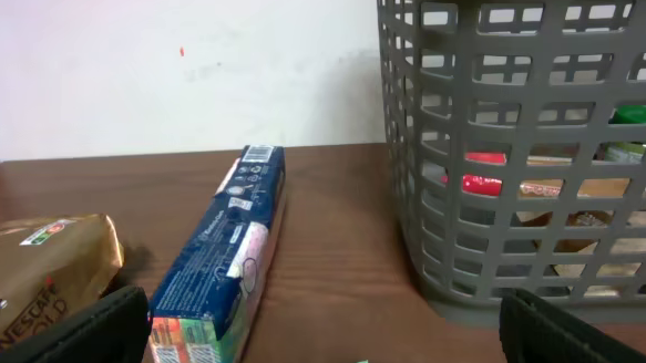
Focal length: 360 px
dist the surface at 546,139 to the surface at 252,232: 0.225 m
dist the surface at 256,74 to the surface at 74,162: 0.355 m
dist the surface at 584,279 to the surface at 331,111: 0.440 m
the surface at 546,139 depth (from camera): 0.184 m
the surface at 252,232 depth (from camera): 0.308 m
